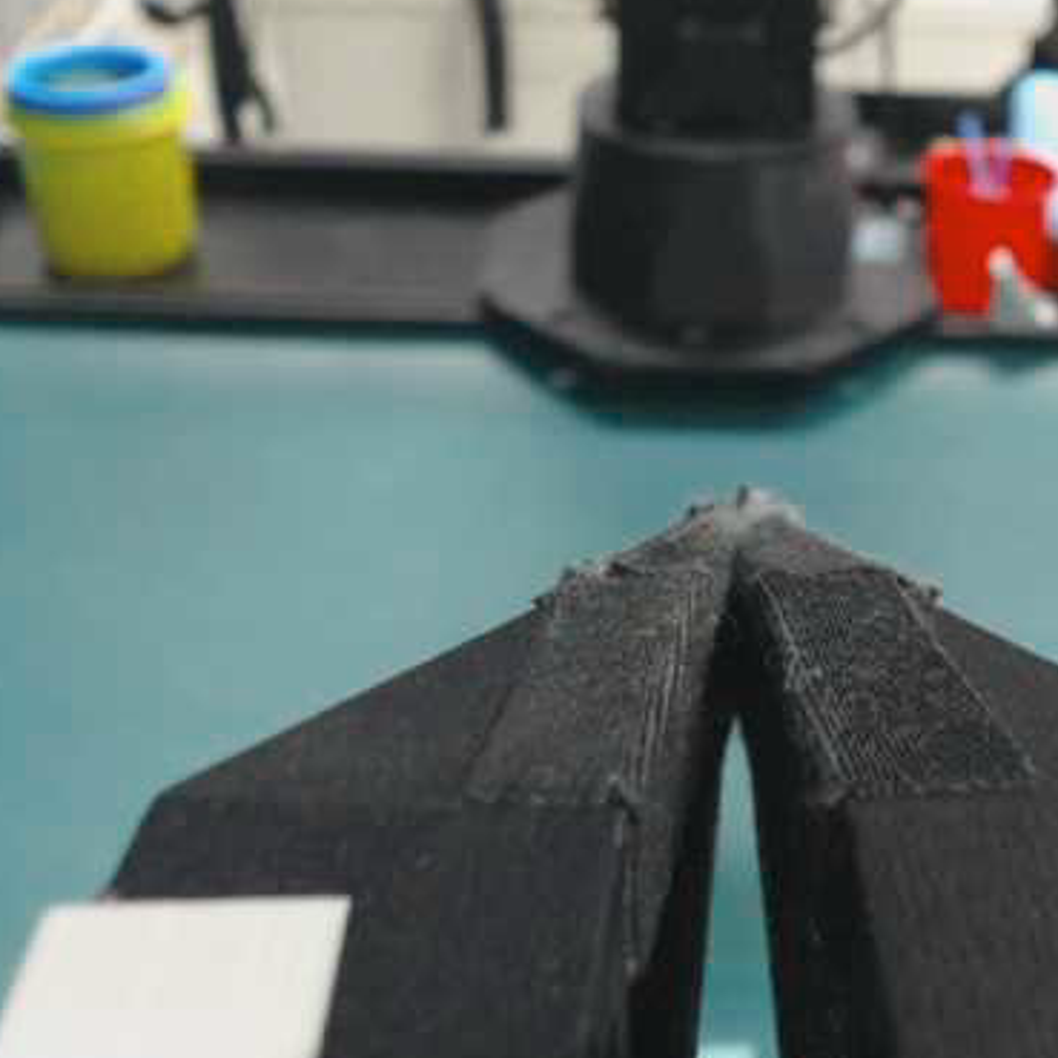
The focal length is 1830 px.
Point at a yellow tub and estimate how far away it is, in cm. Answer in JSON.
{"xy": [101, 161], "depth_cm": 87.9}
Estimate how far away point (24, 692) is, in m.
0.618
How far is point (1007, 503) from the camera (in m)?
0.739
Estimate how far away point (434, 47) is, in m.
1.677
